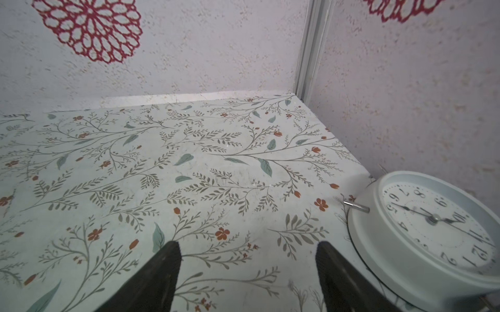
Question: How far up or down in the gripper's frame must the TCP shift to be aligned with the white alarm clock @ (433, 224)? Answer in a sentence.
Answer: In the end effector's frame, the vertical correction needed to align with the white alarm clock @ (433, 224) is 1.5 inches down.

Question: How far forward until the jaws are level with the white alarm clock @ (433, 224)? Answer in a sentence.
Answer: Along the tool axis, the white alarm clock @ (433, 224) sits beyond the tool tip by 2.2 inches.

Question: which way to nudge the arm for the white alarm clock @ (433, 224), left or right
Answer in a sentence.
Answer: To center on the white alarm clock @ (433, 224), the arm must translate right.

